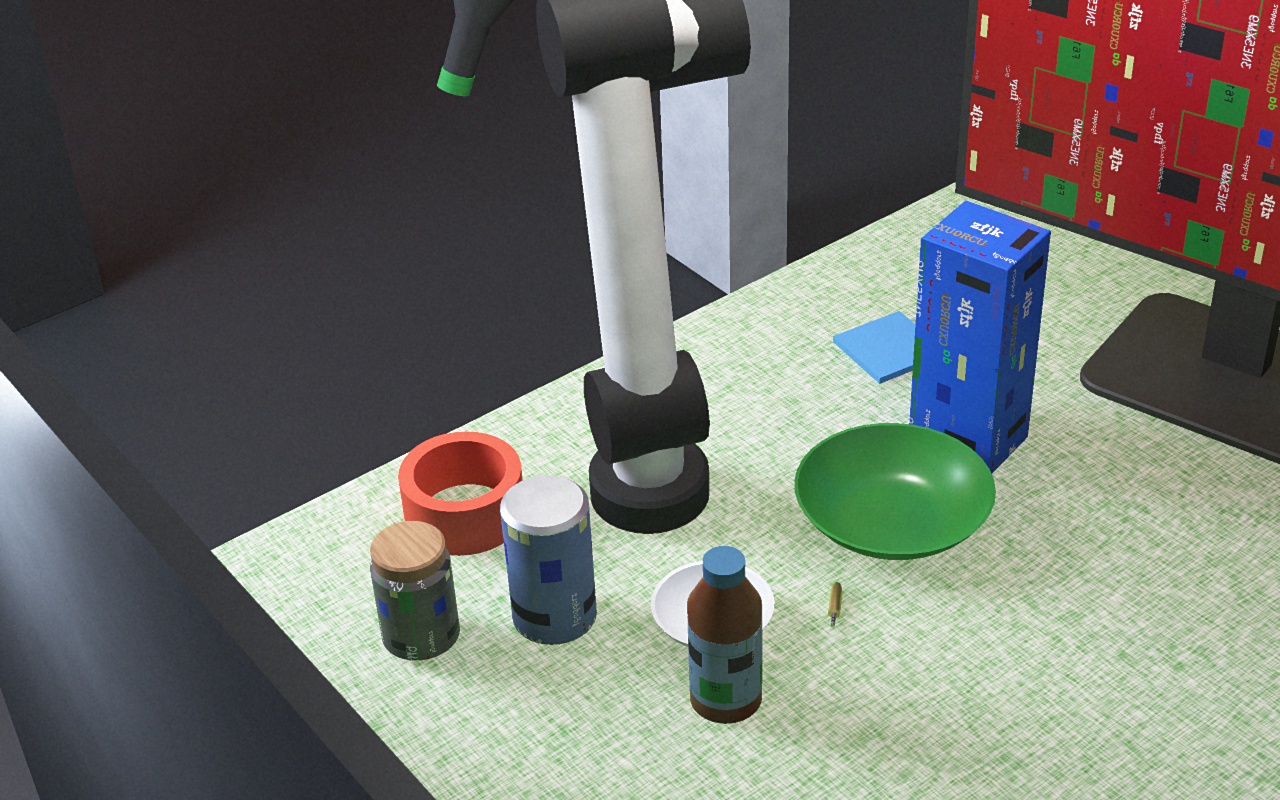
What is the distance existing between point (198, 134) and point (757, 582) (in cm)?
228.5

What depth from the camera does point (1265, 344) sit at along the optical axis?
1.662 meters

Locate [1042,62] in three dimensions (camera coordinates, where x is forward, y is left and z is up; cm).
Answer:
(163.8, -34.3, 28.8)

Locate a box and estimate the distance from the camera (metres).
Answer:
(979,329), 1.527 metres

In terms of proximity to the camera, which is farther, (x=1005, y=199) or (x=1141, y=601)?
(x=1005, y=199)

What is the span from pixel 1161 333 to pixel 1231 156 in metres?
0.218

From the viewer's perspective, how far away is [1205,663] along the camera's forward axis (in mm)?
1435

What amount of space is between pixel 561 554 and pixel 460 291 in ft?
5.573

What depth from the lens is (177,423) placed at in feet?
9.301

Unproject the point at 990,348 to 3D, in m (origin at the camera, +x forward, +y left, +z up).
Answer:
(1.530, -0.279, 0.041)

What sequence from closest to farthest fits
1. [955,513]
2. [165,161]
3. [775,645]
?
[775,645] → [955,513] → [165,161]

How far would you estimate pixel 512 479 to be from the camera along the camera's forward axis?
1558 mm

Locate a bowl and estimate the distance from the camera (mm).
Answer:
(894,490), 1596 mm

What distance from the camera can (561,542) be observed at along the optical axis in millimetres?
1409

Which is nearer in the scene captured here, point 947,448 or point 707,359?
point 947,448

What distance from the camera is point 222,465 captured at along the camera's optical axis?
275.5 centimetres

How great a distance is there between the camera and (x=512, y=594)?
1462 mm

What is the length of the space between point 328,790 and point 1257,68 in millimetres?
1019

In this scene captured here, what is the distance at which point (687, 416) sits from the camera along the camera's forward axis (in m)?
1.519
